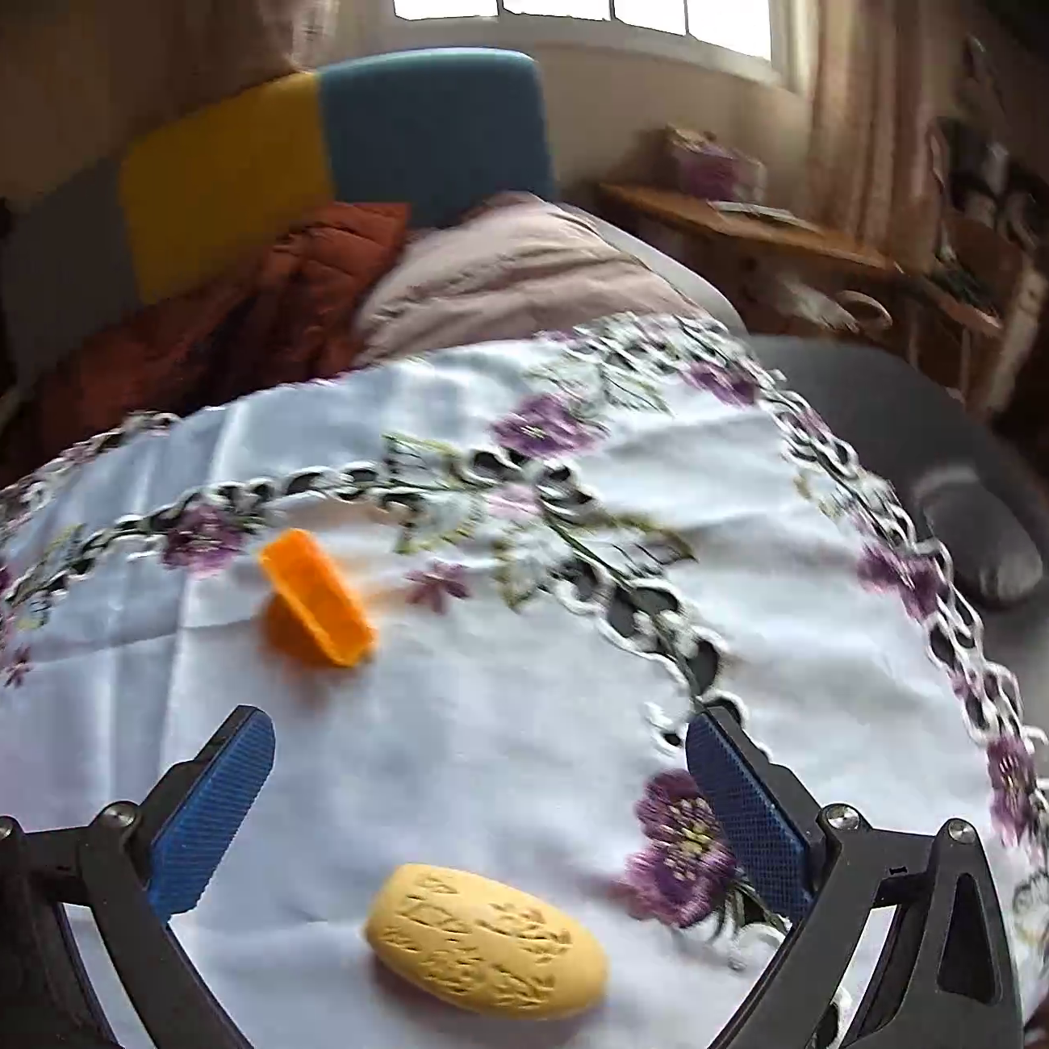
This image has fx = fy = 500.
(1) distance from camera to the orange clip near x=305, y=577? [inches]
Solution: Somewhere near 7.9 inches.
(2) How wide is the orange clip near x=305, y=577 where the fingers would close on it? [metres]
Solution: The orange clip near x=305, y=577: about 0.025 metres.
